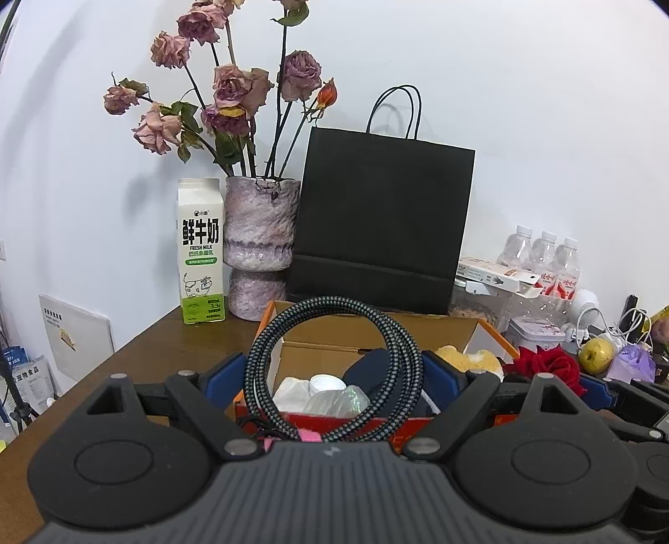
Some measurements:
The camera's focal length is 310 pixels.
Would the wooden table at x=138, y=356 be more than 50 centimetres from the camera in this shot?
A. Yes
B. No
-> B
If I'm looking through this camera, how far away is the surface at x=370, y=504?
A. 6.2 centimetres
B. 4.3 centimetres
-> B
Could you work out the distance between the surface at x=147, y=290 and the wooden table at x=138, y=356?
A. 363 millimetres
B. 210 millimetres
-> A
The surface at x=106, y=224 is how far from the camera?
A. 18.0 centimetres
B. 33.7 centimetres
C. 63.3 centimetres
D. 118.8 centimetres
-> C
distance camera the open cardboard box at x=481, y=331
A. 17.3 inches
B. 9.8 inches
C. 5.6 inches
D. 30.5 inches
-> A
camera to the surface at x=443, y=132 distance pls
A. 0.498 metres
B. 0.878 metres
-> A
